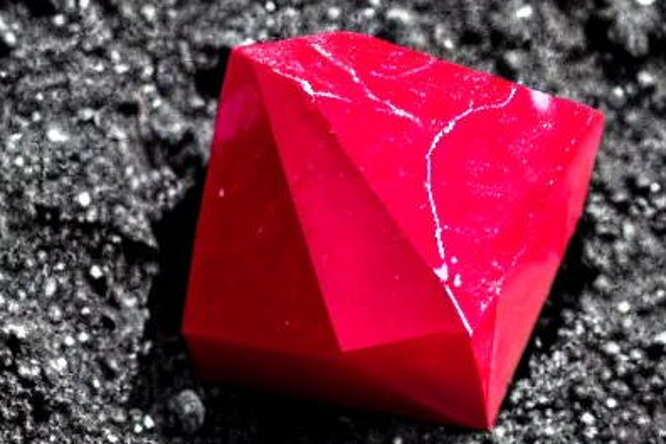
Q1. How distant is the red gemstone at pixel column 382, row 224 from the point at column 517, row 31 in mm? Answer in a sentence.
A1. Measured in 3D, the distance from the point at column 517, row 31 to the red gemstone at pixel column 382, row 224 is 26 millimetres.

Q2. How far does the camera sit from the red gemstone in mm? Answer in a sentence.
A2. The distance from the camera to the red gemstone is 143 millimetres.

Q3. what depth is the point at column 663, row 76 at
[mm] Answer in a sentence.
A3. Along the camera's viewing axis, the point at column 663, row 76 is 162 millimetres out.

